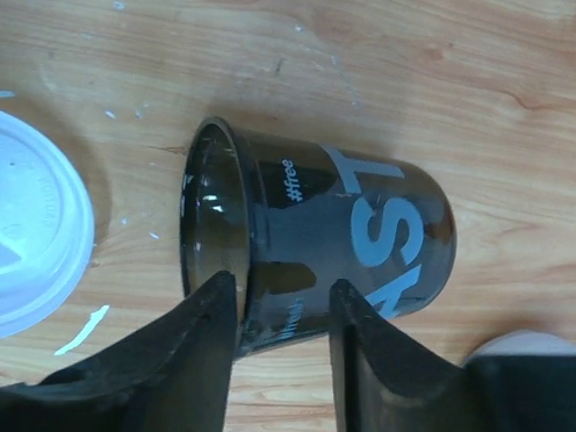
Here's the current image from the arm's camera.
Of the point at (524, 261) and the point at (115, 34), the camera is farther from the point at (524, 261).
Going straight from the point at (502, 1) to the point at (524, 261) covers 14.0cm.
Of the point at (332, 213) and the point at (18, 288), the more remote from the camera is the point at (18, 288).
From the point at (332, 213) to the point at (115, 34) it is 10.7cm.
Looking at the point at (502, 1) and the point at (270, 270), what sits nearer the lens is the point at (270, 270).
